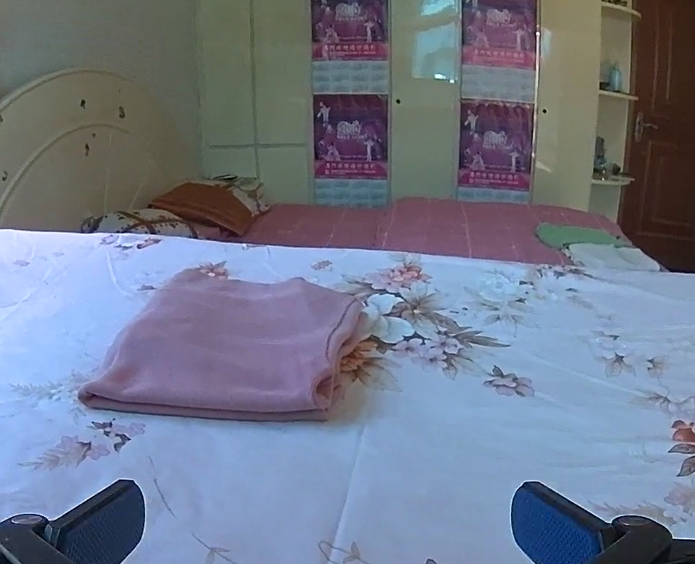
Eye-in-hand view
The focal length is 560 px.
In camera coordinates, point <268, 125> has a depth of 280.1 cm.
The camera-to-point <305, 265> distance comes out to 84.7 cm.
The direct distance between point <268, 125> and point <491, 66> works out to 116.2 cm.
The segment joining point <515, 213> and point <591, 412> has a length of 179.0 cm.
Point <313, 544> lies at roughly 34.4 cm from the camera.
